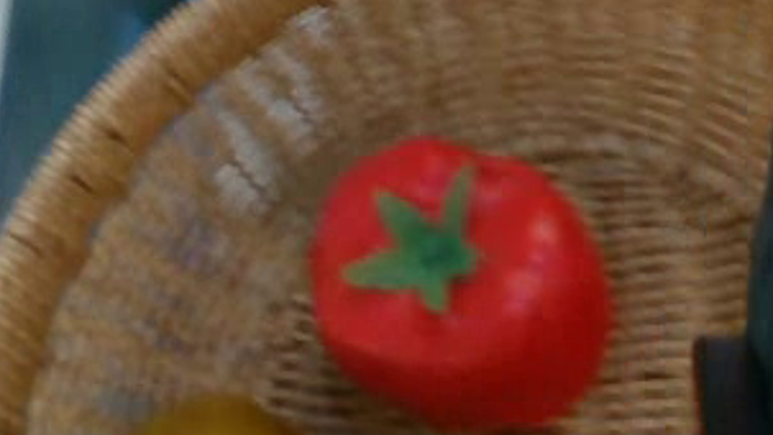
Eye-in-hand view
**Which side of the wicker basket seen at column 592, row 29 is the red tomato seen at column 456, row 269 on in the image, left or right?**
Left

**Is the red tomato seen at column 456, row 269 narrow enough to fit between gripper fingers opened all the way to 20 centimetres? (yes/no)**
Yes

**Please state whether the wicker basket seen at column 592, row 29 is down or up from the red tomato seen at column 456, row 269 in the image frame.**
Up

